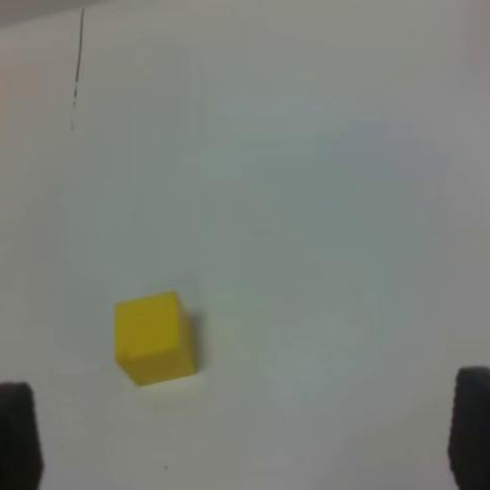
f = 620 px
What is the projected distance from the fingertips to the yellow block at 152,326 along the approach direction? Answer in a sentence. Counting only the direction the gripper points, the yellow block at 152,326 is ahead of the jaw tips by 0.237 m.
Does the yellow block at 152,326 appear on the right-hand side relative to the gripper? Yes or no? no
